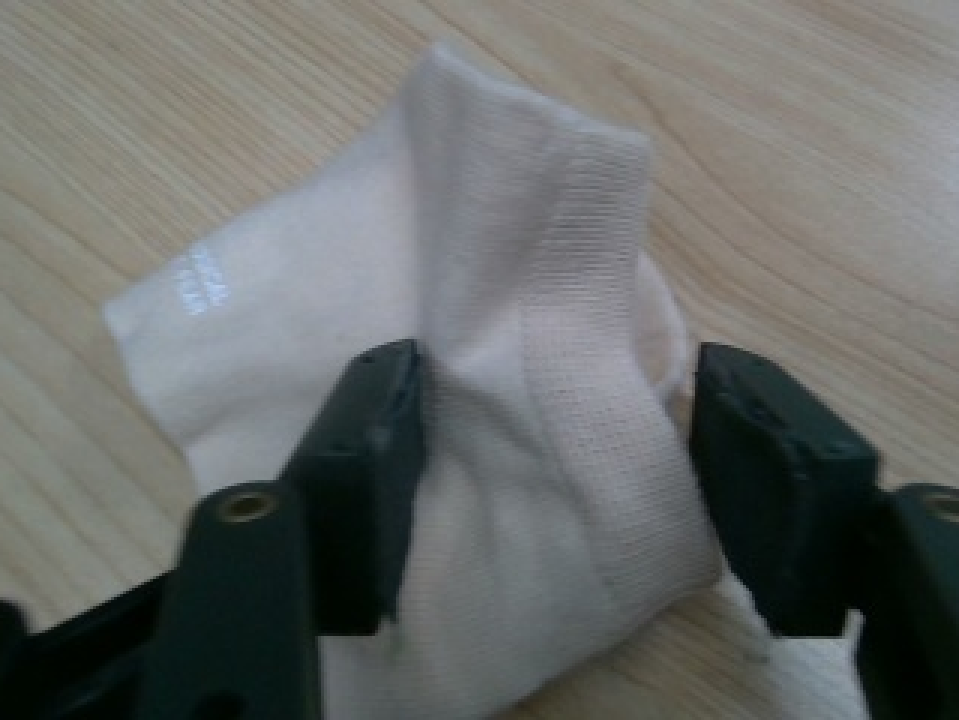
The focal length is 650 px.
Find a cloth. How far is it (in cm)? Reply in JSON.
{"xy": [457, 241], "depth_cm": 8.3}
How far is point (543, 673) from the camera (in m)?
0.083
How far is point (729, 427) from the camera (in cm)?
7.7
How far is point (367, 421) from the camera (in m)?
0.070
